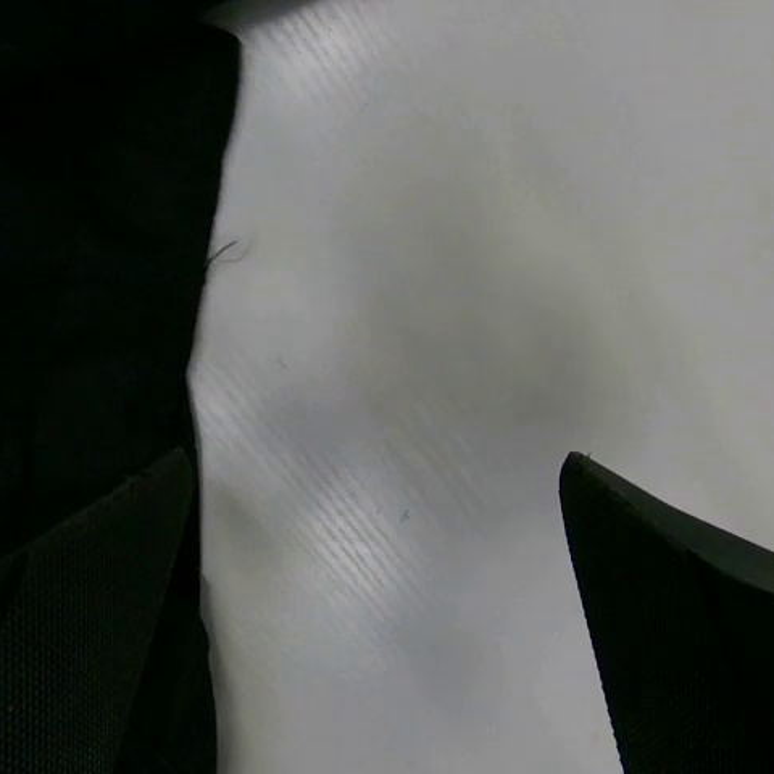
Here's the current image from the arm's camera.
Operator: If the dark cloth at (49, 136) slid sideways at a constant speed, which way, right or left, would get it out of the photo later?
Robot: right
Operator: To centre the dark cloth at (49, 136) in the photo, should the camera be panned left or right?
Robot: left
